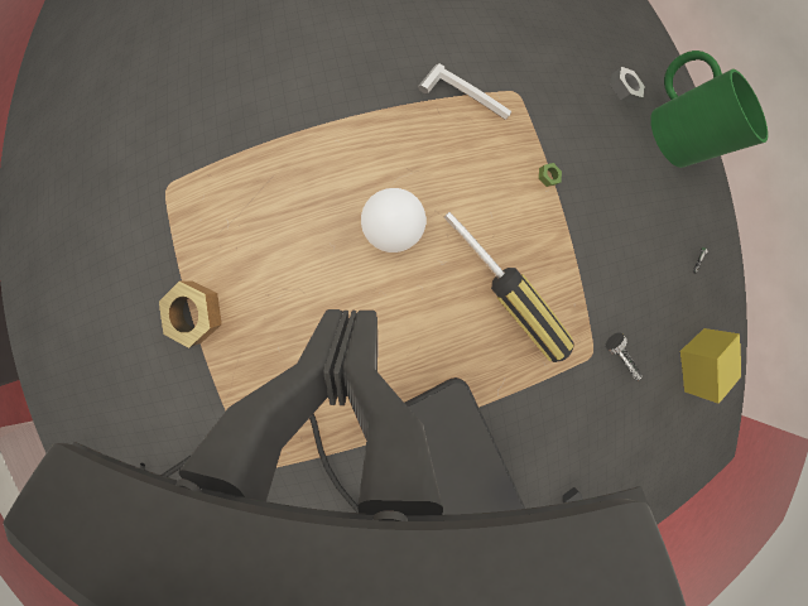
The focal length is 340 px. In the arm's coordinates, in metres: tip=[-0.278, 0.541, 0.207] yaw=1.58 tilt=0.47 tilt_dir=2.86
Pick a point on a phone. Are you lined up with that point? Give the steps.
Phone: pixel (463, 452)
Going straight down, the gripper lands at: (357, 304)
Offset right in the image ≈ 0.075 m
Offset up in the image ≈ -0.110 m
Image right, in the arm's axes = (cos(yaw), sin(yaw)) = (cos(1.58), sin(1.58)) = (-0.009, 1.000)
Image up, in the arm's axes = (-sin(yaw), cos(yaw)) = (-1.000, -0.009)
Move = offset right · image right + offset up · image up = 0.075 · (-0.009, 1.000) + (-0.110) · (-1.000, -0.009) = (0.109, 0.076) m
Goal = tip + move = (-0.278, 0.541) + (0.109, 0.076) = (-0.169, 0.617) m
Distance to move = √(0.109² + 0.076²) = 0.133 m
Lined up (within 0.02 m)? 0.133 ≥ 0.02, so no
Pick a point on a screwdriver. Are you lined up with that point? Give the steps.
Screwdriver: pixel (523, 302)
Going straight down, the gripper lands at: (357, 304)
Offset right in the image ≈ 0.107 m
Offset up in the image ≈ 0.003 m
Image right, in the arm's axes = (cos(yaw), sin(yaw)) = (cos(1.58), sin(1.58)) = (-0.009, 1.000)
Image up, in the arm's axes = (-sin(yaw), cos(yaw)) = (-1.000, -0.009)
Move = offset right · image right + offset up · image up = 0.107 · (-0.009, 1.000) + 0.003 · (-1.000, -0.009) = (-0.004, 0.107) m
Goal = tip + move = (-0.278, 0.541) + (-0.004, 0.107) = (-0.282, 0.648) m
Distance to move = √((-0.004)² + 0.107²) = 0.107 m
Lined up (within 0.02 m)? 0.107 ≥ 0.02, so no
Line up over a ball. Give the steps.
Ball: pixel (393, 220)
Going straight down, the gripper lands at: (357, 304)
Offset right in the image ≈ 0.019 m
Offset up in the image ≈ 0.049 m
Image right, in the arm's axes = (cos(yaw), sin(yaw)) = (cos(1.58), sin(1.58)) = (-0.009, 1.000)
Image up, in the arm's axes = (-sin(yaw), cos(yaw)) = (-1.000, -0.009)
Move = offset right · image right + offset up · image up = 0.019 · (-0.009, 1.000) + 0.049 · (-1.000, -0.009) = (-0.049, 0.019) m
Goal = tip + move = (-0.278, 0.541) + (-0.049, 0.019) = (-0.327, 0.560) m
Distance to move = √((-0.049)² + 0.019²) = 0.053 m
Lined up already (within 0.02 m)? 0.053 ≥ 0.02, so no
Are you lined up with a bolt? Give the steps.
Bolt: pixel (617, 346)
Going straight down, the gripper lands at: (357, 304)
Offset right in the image ≈ 0.204 m
Offset up in the image ≈ -0.033 m
Image right, in the arm's axes = (cos(yaw), sin(yaw)) = (cos(1.58), sin(1.58)) = (-0.009, 1.000)
Image up, in the arm's axes = (-sin(yaw), cos(yaw)) = (-1.000, -0.009)
Move = offset right · image right + offset up · image up = 0.204 · (-0.009, 1.000) + (-0.033) · (-1.000, -0.009) = (0.031, 0.204) m
Goal = tip + move = (-0.278, 0.541) + (0.031, 0.204) = (-0.247, 0.745) m
Distance to move = √(0.031² + 0.204²) = 0.206 m
Lined up (within 0.02 m)? 0.206 ≥ 0.02, so no
